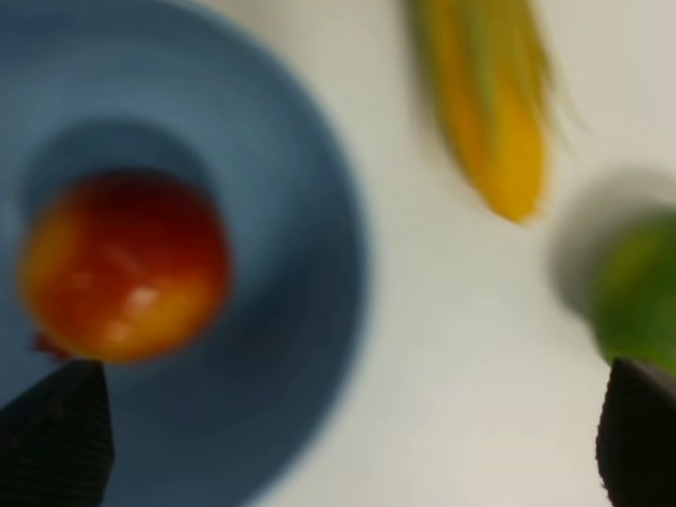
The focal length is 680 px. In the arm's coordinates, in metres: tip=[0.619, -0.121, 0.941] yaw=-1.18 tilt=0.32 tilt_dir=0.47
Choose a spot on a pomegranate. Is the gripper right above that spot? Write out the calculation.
Pomegranate: pixel (123, 265)
Spot straight below the gripper: (346, 299)
Error right in the picture ≈ -0.078 m
Error up in the picture ≈ 0.012 m
Picture right, in the arm's axes = (cos(yaw), sin(yaw)) = (cos(-1.18), sin(-1.18)) = (0.381, -0.925)
Picture up, in the arm's axes = (-sin(yaw), cos(yaw)) = (0.925, 0.381)
Move = error right × picture right + error up × picture up = -0.078 × (0.381, -0.925) + 0.012 × (0.925, 0.381) = (-0.019, 0.077) m
Target = tip + move = (0.619, -0.121) + (-0.019, 0.077) = (0.600, -0.044) m
Distance to move = √((-0.019)² + 0.077²) = 0.079 m
Lined up (within 0.02 m)? 0.079 ≥ 0.02, so no
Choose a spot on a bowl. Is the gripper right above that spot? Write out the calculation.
Bowl: pixel (319, 196)
Spot straight below the gripper: (346, 299)
Error right in the picture ≈ -0.011 m
Error up in the picture ≈ 0.036 m
Picture right, in the arm's axes = (cos(yaw), sin(yaw)) = (cos(-1.18), sin(-1.18)) = (0.381, -0.925)
Picture up, in the arm's axes = (-sin(yaw), cos(yaw)) = (0.925, 0.381)
Move = error right × picture right + error up × picture up = -0.011 × (0.381, -0.925) + 0.036 × (0.925, 0.381) = (0.029, 0.024) m
Target = tip + move = (0.619, -0.121) + (0.029, 0.024) = (0.648, -0.097) m
Distance to move = √(0.029² + 0.024²) = 0.038 m
Lined up (within 0.02 m)? 0.038 ≥ 0.02, so no
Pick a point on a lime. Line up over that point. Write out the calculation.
Lime: pixel (656, 296)
Spot straight below the gripper: (346, 299)
Error right in the picture ≈ 0.125 m
Error up in the picture ≈ -0.003 m
Picture right, in the arm's axes = (cos(yaw), sin(yaw)) = (cos(-1.18), sin(-1.18)) = (0.381, -0.925)
Picture up, in the arm's axes = (-sin(yaw), cos(yaw)) = (0.925, 0.381)
Move = error right × picture right + error up × picture up = 0.125 × (0.381, -0.925) + (-0.003) × (0.925, 0.381) = (0.045, -0.117) m
Target = tip + move = (0.619, -0.121) + (0.045, -0.117) = (0.664, -0.238) m
Distance to move = √(0.045² + (-0.117)²) = 0.125 m
Lined up to begin with (within 0.02 m)? 0.125 ≥ 0.02, so no
